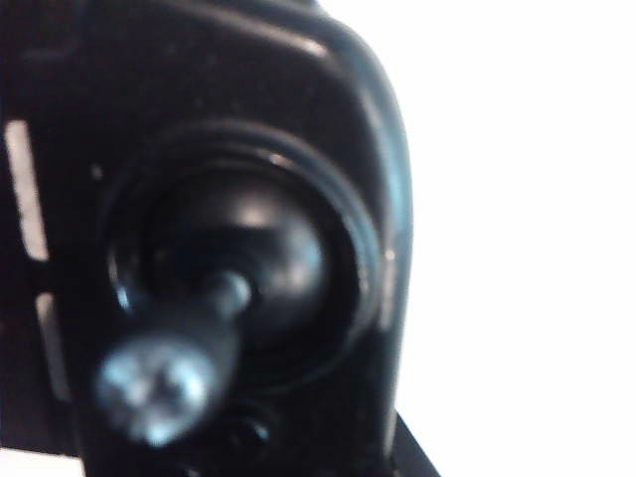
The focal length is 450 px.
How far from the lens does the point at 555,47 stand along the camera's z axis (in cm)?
7.3

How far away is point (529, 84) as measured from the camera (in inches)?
3.02

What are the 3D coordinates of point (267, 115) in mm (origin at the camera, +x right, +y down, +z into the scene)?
(-7, -16, 60)

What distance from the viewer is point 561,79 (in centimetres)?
7.5

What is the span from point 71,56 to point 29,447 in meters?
0.07

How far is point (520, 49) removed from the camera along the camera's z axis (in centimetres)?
7.4

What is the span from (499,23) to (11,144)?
75 mm

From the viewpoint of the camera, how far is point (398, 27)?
0.249 feet

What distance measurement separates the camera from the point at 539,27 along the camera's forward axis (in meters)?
0.07

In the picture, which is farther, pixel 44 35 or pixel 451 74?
pixel 451 74

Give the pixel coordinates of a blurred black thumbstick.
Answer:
[175, 373]

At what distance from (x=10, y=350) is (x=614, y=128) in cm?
10.7

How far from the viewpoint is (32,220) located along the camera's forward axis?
64 millimetres

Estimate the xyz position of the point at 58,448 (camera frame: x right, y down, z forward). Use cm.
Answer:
(-4.8, 3.8, 8.1)

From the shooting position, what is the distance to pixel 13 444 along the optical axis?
81mm
